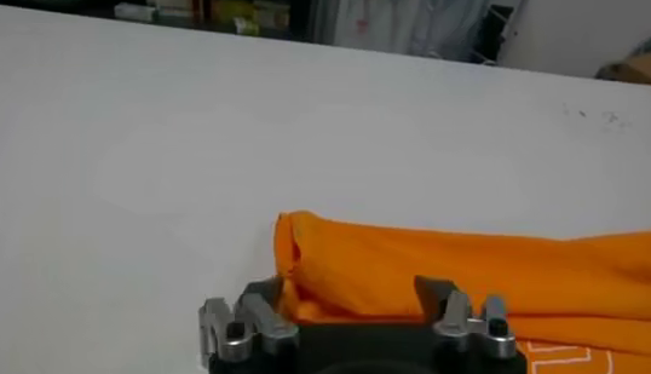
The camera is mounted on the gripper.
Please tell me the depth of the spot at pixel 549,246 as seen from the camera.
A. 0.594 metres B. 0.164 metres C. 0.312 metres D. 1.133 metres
C.
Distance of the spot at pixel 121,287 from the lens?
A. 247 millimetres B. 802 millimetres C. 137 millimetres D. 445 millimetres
A.
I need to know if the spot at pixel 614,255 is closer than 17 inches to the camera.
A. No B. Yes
B.
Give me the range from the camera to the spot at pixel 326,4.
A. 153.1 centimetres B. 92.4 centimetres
A.
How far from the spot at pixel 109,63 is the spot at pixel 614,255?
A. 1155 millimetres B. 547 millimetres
B.
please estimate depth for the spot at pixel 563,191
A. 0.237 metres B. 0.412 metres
B.
